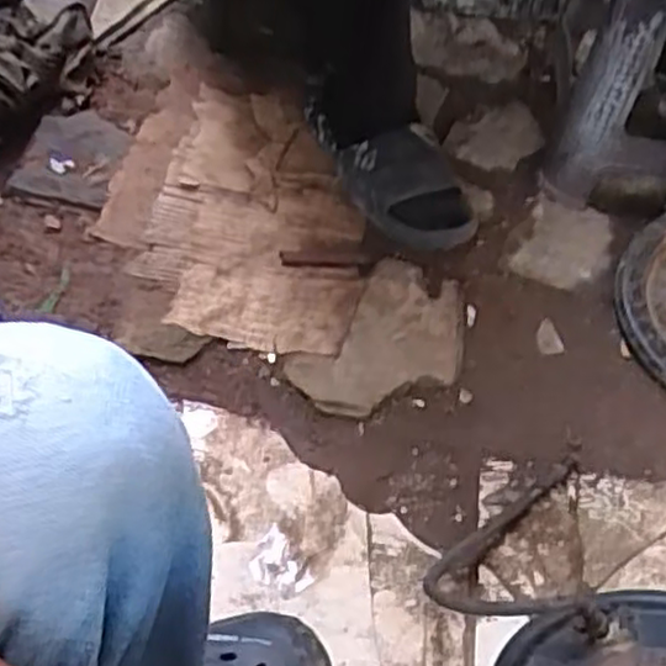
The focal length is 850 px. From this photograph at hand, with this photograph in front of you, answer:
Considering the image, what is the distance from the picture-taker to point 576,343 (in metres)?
0.949

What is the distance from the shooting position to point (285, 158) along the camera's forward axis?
105.4cm

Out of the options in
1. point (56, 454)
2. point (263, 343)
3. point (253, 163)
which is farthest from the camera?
point (253, 163)

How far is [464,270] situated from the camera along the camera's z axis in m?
0.988

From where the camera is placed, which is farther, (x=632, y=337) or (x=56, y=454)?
(x=632, y=337)

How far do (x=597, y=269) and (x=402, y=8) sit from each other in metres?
0.367

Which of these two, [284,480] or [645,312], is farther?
[645,312]

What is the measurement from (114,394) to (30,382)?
0.030m

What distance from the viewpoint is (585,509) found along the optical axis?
82.2 centimetres

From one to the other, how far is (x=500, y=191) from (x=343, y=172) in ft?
0.682

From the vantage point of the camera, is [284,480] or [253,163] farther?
[253,163]

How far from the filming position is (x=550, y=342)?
94.8cm

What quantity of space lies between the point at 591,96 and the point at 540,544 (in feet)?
1.666

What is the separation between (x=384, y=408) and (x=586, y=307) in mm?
277

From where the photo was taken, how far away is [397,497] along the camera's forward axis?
31.77 inches

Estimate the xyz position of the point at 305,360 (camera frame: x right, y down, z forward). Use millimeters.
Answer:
(-28, 30, 880)

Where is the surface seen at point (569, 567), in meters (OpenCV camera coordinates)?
(0.218, 0.217, 0.781)

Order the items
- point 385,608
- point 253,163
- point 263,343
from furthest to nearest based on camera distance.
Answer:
point 253,163, point 263,343, point 385,608

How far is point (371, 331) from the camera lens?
2.982 ft

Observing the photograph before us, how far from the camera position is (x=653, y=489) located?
2.754 ft

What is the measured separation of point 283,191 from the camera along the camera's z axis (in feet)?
3.372

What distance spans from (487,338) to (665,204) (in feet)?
1.062

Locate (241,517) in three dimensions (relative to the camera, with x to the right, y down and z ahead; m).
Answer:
(-0.084, 0.170, 0.780)
